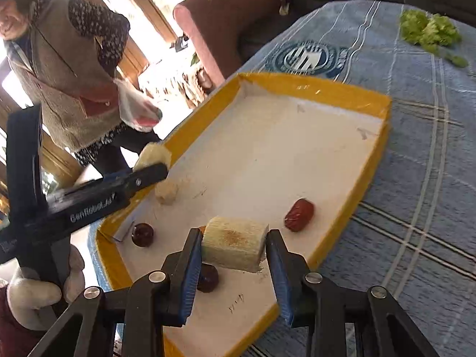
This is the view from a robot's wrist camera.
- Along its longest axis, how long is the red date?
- 3.0 cm.
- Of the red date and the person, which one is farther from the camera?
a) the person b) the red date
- a
